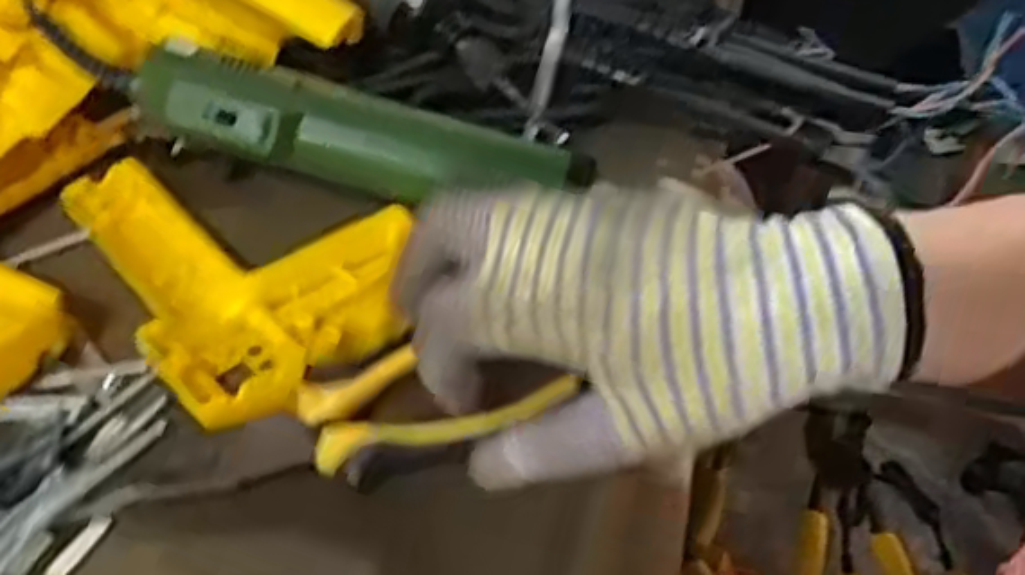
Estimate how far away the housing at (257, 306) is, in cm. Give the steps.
Endpoints: (66, 214), (410, 214)
True size ≈ 13.9 cm
Size in pixels = 410 - 66 = 344 px
Focal length ≈ 1090 px
Distance from the camera = focal length × true size / size in pixels = 1090 × 13.9 / 344 = 44.0 cm
